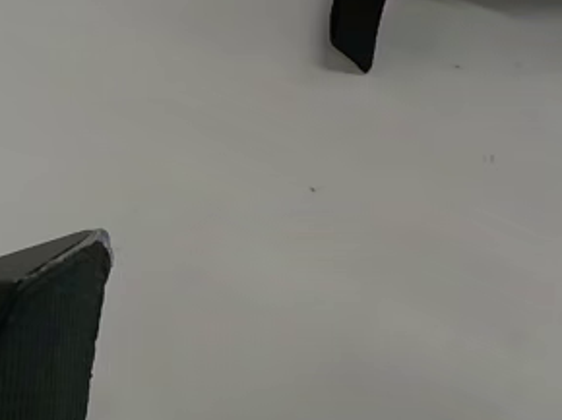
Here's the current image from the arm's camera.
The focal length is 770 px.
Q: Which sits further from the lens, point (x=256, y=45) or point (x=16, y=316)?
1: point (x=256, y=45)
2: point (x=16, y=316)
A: 1
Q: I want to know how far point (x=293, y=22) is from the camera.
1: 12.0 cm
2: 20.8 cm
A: 2
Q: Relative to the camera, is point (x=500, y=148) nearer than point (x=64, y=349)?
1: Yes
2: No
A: 2
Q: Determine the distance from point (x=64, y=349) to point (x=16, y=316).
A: 1.5 cm
